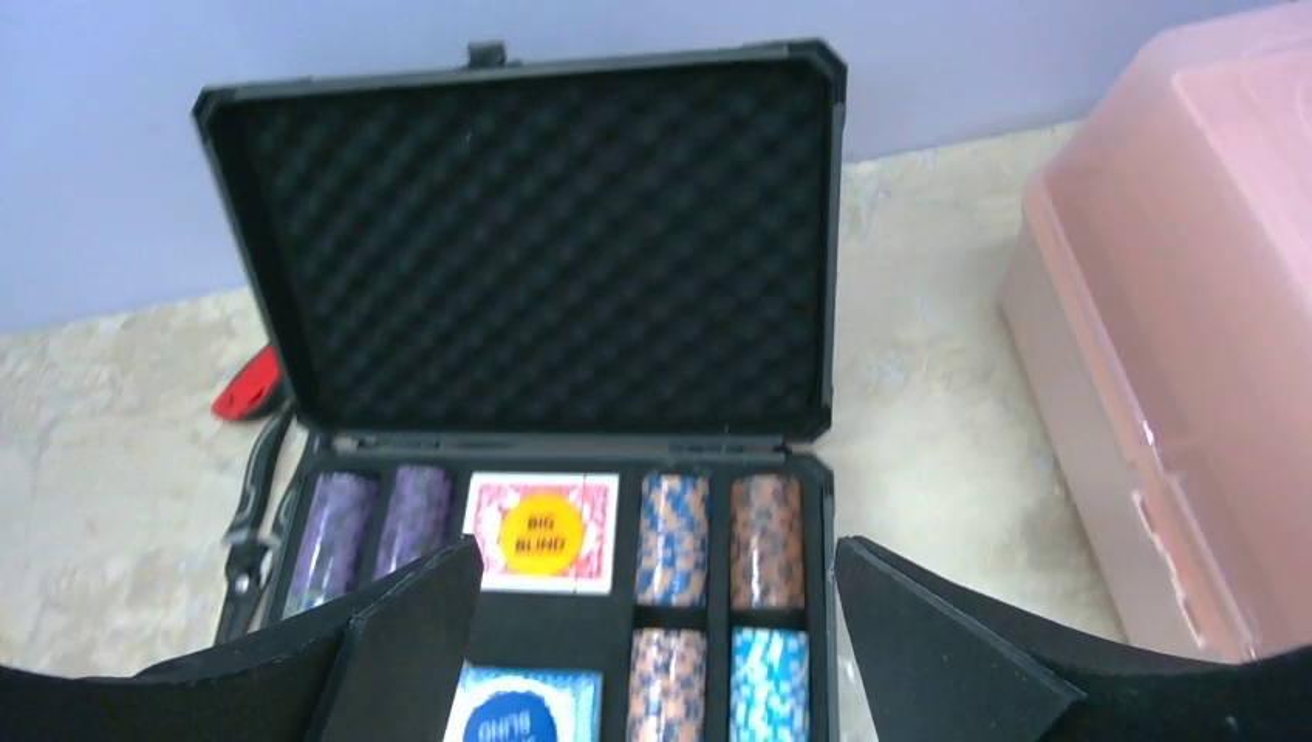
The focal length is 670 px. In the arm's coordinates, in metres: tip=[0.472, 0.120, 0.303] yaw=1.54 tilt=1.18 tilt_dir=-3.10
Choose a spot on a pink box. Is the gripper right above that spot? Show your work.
Pink box: pixel (1159, 279)
Where the gripper would land: (730, 632)
Error right in the picture ≈ 0.196 m
Error up in the picture ≈ 0.127 m
Picture right, in the arm's axes = (cos(yaw), sin(yaw)) = (cos(1.54), sin(1.54)) = (0.031, 1.000)
Picture up, in the arm's axes = (-sin(yaw), cos(yaw)) = (-1.000, 0.031)
Move = error right * picture right + error up * picture up = 0.196 * (0.031, 1.000) + 0.127 * (-1.000, 0.031) = (-0.121, 0.200) m
Target = tip + move = (0.472, 0.120) + (-0.121, 0.200) = (0.351, 0.320) m
Distance to move = sqrt((-0.121)^2 + 0.200^2) = 0.234 m
Lined up (within 0.02 m)? 0.234 >= 0.02, so no
